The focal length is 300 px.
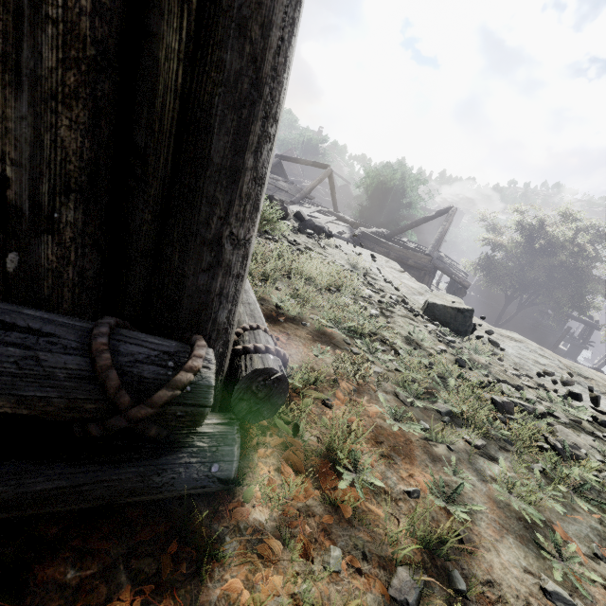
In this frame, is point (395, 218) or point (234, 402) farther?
point (395, 218)

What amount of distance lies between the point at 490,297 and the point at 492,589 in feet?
136

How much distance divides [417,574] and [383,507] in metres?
0.21

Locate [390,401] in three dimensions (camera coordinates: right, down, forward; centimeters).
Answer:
(55, 62, 189)

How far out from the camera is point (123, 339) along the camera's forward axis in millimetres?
727

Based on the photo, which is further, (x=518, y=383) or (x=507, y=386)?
(x=518, y=383)

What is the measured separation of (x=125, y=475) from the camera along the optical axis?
31.3 inches

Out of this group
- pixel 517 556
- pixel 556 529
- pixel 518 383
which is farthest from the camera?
pixel 518 383

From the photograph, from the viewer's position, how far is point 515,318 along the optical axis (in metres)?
34.8

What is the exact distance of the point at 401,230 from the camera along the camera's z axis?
65.3 ft

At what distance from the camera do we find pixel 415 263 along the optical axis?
17312mm

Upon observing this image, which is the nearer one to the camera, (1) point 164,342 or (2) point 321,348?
(1) point 164,342

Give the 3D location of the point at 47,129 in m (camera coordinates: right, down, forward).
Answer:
(-0.56, -0.38, 0.67)

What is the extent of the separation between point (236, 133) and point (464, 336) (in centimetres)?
417

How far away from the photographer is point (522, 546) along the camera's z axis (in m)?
1.25

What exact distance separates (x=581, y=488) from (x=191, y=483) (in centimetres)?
209

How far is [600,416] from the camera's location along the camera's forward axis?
330 centimetres

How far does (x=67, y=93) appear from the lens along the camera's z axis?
26.0 inches

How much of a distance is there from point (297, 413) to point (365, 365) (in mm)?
740

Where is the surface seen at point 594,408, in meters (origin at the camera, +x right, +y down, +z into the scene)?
(2.93, 1.06, 3.04)

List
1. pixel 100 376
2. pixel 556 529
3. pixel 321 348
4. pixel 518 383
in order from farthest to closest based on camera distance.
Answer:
1. pixel 518 383
2. pixel 321 348
3. pixel 556 529
4. pixel 100 376

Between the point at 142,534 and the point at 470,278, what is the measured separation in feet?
163

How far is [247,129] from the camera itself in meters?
0.77
